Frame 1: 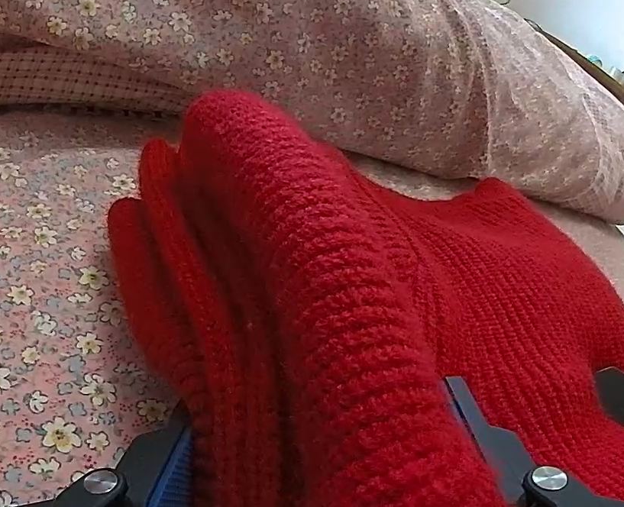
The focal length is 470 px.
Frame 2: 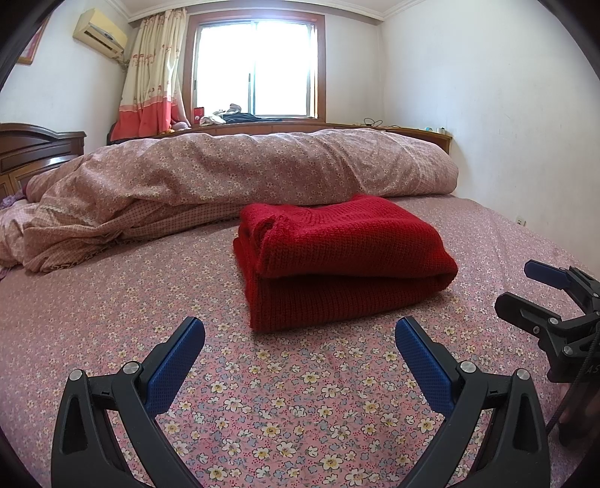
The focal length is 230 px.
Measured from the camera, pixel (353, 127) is 2.095 m away.
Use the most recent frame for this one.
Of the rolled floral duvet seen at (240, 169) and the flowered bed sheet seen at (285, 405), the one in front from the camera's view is the flowered bed sheet.
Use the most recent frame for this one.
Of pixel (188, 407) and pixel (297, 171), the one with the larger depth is pixel (297, 171).
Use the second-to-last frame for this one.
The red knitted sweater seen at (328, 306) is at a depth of 0.087 m.
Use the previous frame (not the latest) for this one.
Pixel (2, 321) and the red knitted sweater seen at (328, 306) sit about 0.124 m from each other.
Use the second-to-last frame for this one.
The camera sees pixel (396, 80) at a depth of 0.319 m.
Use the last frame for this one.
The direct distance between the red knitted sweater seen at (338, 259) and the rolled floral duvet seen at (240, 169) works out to 0.296 m.
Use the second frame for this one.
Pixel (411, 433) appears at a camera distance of 0.103 m.
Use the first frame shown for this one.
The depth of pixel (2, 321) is 0.138 m.
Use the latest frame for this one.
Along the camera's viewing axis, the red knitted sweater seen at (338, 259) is 0.181 m out.
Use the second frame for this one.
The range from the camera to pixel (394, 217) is 0.245 m.
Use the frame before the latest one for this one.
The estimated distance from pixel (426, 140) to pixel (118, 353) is 0.295 m.
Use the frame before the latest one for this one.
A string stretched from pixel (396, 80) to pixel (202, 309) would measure 0.267 m.
